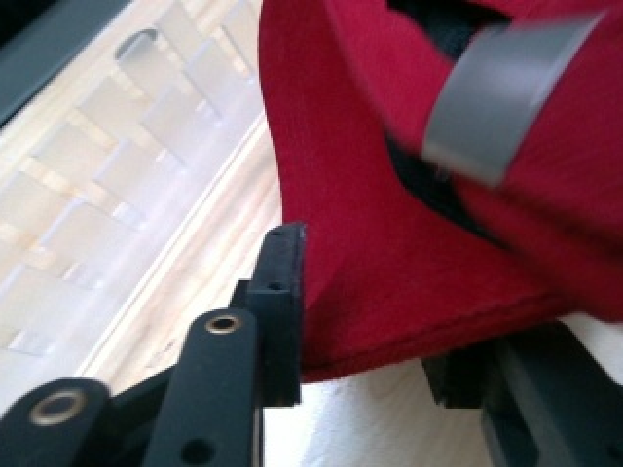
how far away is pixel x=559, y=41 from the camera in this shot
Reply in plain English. Somewhere near 71 millimeters.
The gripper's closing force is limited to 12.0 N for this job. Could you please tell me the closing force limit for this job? 12.0 N
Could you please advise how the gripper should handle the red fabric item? Grip the fabric gently but securely by its edge so that it doesn't slip or snag.
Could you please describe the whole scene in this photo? A red fabric item with a grey band hangs close to the camera, with its lower part near the black jaws of a gripper. Beneath it is a pale, wood-grained surface. To the left is a translucent plastic object with a pattern of rectangular openings.
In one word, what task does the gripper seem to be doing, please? Grasping
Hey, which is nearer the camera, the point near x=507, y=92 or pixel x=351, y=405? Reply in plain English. The point near x=507, y=92, I think.
